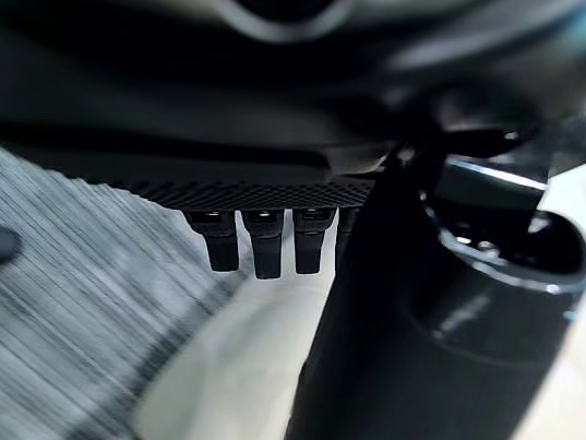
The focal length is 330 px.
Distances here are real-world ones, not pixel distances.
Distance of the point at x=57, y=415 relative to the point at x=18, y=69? 0.703 meters.
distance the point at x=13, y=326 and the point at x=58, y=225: 0.180 meters.
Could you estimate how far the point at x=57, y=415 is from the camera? 0.547 meters.
